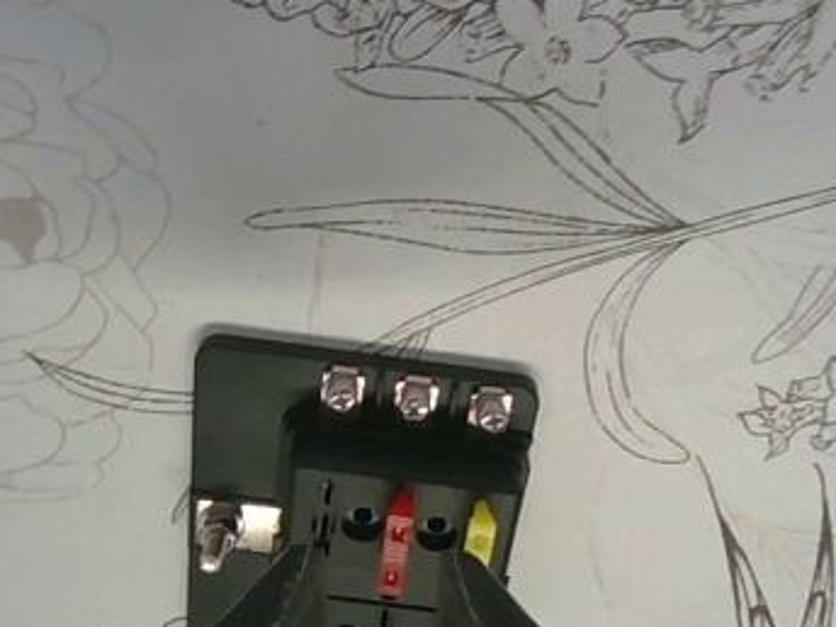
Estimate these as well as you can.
what sideways move puts the gripper in line with the red fuse at pixel (402, 511)?
Answer:
Right: 0.3 inches
So how far away from us is the red fuse at pixel (402, 511) in this picture?
Answer:
7.3 inches
